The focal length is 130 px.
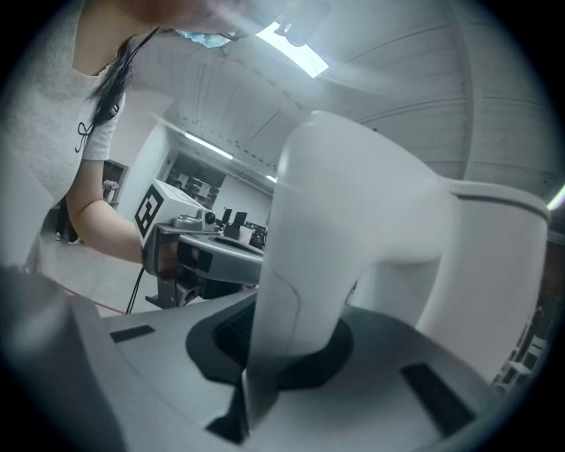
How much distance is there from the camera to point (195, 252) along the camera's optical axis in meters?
0.12

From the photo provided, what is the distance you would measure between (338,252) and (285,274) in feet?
0.08

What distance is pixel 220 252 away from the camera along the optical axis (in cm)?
11.6

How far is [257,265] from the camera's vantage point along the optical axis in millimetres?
126

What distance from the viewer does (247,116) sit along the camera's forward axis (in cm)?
214.4

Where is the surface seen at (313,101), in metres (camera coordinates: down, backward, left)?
(-1.747, -1.489, -0.466)

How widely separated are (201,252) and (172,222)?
57 mm

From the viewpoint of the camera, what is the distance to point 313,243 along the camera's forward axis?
0.164 ft

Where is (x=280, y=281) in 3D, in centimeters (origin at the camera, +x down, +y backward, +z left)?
(2.5, -5.6, 0.0)

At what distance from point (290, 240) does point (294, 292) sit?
0.075 ft

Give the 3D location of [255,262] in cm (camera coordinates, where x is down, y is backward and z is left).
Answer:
(3.8, -12.5, 2.5)

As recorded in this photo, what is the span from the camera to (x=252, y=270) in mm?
124

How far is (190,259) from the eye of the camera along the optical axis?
4.53 inches

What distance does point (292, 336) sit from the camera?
0.05m

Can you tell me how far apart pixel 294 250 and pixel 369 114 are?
2289 mm

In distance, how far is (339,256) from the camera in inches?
1.93
